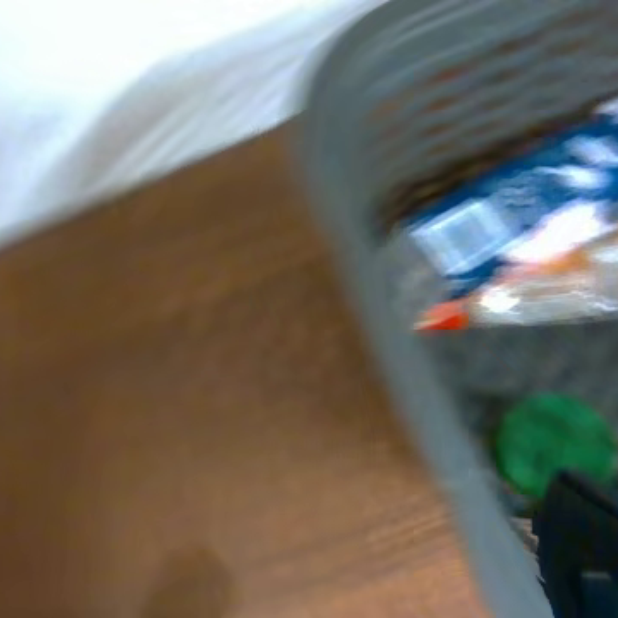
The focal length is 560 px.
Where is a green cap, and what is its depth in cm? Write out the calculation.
Position in the image: (553, 436)
Edge pixels: (496, 457), (611, 429)
Size in pixels = √((611 − 496)² + (457 − 429)²) = 118 px
Physical size ≈ 8.4 cm
Depth = focal length × physical size ÷ size in pixels = 560 × 8.4 ÷ 118 = 39.9 cm
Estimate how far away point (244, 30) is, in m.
0.447
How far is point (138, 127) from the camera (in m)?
0.513
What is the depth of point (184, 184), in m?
0.572
